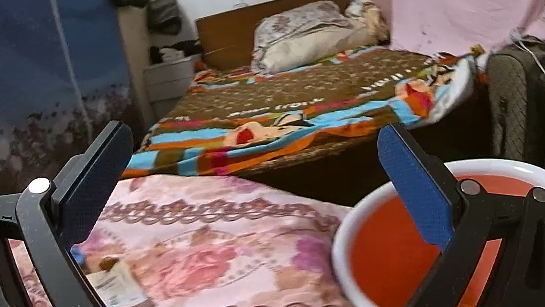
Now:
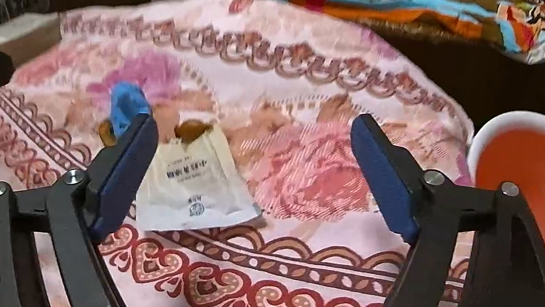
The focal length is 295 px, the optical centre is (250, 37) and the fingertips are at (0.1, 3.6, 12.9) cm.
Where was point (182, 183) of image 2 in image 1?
[105, 290]
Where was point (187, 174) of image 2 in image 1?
[108, 285]
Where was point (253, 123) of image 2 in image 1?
[146, 255]
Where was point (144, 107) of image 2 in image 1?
[80, 255]
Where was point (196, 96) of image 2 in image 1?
[114, 247]
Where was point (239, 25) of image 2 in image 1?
[136, 198]
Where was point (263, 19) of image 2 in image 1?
[152, 191]
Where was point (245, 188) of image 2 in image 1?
[141, 288]
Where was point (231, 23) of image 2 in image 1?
[131, 198]
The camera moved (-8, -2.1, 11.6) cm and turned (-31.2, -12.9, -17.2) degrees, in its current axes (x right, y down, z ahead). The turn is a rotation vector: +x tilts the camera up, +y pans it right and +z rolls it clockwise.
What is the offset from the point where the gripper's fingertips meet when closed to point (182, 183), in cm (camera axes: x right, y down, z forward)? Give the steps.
Match in image 1: (105, 290)
Lens distortion: too large to triangulate
Estimated depth ≈ 14.9 cm
Right of the camera ≈ -3.8 cm
Down from the camera ≈ 8.2 cm
Offset = (right, down, depth) − fingertips = (-3.8, 8.2, 14.9) − (0.1, 3.6, 12.9) = (-3.9, 4.6, 2.0) cm
Between the fingers? no
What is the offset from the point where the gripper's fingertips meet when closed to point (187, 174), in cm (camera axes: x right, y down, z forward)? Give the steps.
Match in image 1: (108, 285)
Lens distortion: too large to triangulate
Estimated depth ≈ 15.4 cm
Right of the camera ≈ -3.6 cm
Down from the camera ≈ 7.9 cm
Offset = (right, down, depth) − fingertips = (-3.6, 7.9, 15.4) − (0.1, 3.6, 12.9) = (-3.7, 4.3, 2.5) cm
Between the fingers? no
